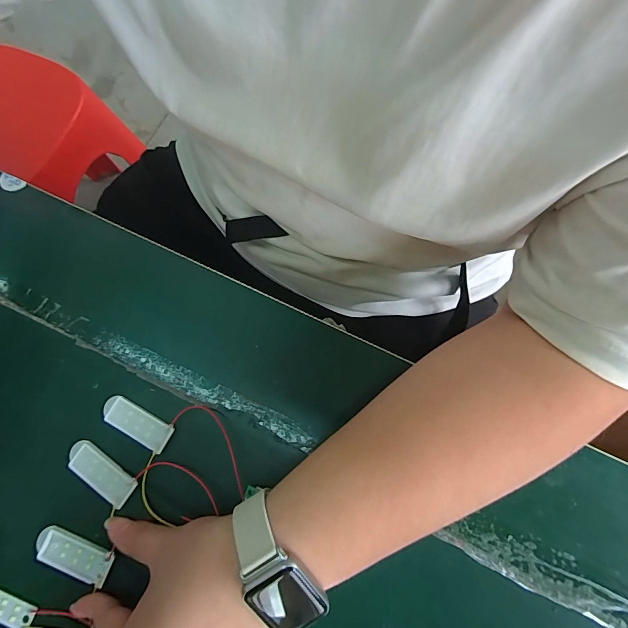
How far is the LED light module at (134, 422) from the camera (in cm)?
27.7
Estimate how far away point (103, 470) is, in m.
0.265
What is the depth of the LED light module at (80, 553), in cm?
25.7
